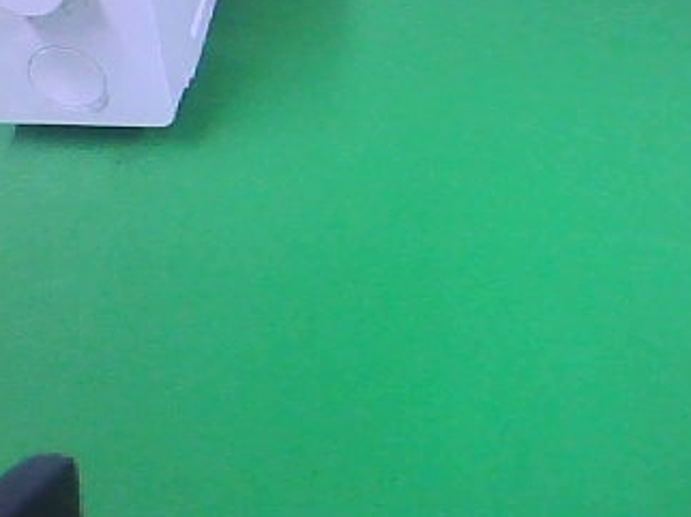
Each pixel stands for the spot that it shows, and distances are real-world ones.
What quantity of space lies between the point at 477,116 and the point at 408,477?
0.695ft

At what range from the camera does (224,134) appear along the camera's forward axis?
1.774ft

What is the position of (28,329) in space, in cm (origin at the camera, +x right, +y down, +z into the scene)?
(-13.3, 3.0, 46.2)

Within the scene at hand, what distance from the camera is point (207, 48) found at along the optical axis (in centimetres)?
59.0

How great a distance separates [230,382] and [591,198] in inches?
7.54

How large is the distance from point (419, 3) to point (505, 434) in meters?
0.291

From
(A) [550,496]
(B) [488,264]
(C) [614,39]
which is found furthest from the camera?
(C) [614,39]

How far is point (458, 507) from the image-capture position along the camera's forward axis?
39.5 centimetres

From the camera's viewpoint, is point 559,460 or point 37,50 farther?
point 37,50

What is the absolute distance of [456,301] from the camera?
462mm

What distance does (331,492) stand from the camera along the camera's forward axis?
40.2 centimetres

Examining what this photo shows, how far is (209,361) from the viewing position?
446 mm

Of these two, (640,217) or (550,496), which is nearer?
(550,496)

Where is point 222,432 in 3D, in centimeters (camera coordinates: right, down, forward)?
(-4.8, 6.8, 42.3)

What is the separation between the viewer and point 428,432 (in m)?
0.418

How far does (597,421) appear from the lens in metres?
0.417

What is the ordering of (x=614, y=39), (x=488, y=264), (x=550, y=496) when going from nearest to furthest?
1. (x=550, y=496)
2. (x=488, y=264)
3. (x=614, y=39)

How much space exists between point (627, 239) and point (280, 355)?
0.167 metres

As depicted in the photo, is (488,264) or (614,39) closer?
(488,264)

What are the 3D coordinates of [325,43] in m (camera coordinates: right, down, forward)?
(-0.011, -0.117, 0.588)

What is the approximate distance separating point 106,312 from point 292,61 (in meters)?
0.186

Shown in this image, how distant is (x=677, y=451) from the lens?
40.7 cm

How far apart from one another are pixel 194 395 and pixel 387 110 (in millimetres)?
192
